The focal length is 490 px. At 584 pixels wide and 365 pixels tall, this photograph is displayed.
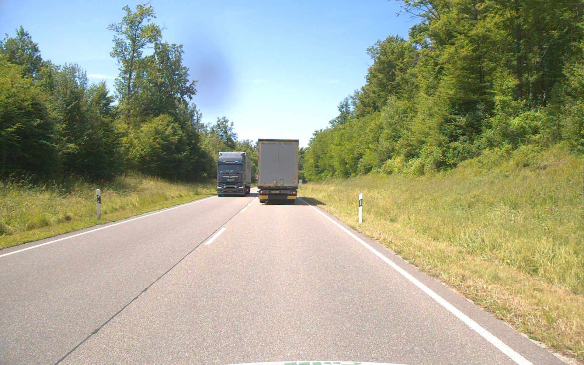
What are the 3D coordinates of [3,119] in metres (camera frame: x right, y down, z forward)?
(-13.38, -2.63, 22.40)

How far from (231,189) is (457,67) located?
23093 mm

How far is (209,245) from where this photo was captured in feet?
37.9

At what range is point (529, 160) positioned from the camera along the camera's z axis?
2054 cm

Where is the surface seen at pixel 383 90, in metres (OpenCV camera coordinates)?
(11.40, -11.15, 64.67)

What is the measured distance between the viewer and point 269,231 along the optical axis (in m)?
14.8

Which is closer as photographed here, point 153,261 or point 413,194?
point 153,261

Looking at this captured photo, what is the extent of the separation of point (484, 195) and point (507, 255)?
852cm

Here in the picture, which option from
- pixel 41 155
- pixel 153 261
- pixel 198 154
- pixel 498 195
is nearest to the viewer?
pixel 153 261

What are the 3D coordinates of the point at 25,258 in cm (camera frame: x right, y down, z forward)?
(-529, 146, 958)

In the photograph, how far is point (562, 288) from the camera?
24.3 feet

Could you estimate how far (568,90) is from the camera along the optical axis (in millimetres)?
18153

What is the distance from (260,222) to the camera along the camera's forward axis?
17.8 m

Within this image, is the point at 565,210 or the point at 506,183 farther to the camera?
the point at 506,183

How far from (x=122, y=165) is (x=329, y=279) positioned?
37475 mm

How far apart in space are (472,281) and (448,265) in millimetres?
1401

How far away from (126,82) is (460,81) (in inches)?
1268

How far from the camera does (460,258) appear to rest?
376 inches

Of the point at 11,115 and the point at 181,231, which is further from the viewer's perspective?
the point at 11,115

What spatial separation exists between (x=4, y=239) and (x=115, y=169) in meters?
25.0

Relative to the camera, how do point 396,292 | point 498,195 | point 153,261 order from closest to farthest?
1. point 396,292
2. point 153,261
3. point 498,195

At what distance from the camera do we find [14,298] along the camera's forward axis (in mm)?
6434

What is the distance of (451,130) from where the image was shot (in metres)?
31.0
